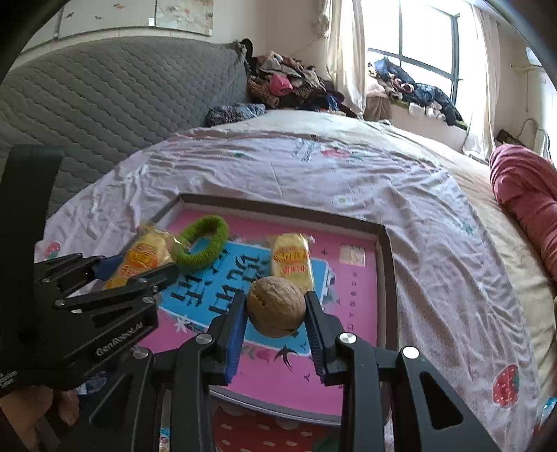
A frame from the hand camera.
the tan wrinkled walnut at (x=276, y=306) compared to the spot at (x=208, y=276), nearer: The tan wrinkled walnut at (x=276, y=306)
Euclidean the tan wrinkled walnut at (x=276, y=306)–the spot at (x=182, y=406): 7 centimetres
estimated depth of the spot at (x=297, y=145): 55 centimetres
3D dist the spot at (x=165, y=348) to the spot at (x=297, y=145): 56 centimetres
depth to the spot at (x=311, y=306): 10 centimetres
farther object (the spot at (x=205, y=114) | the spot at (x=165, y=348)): The spot at (x=205, y=114)
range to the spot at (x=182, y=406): 4 centimetres
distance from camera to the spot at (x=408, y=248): 25 centimetres
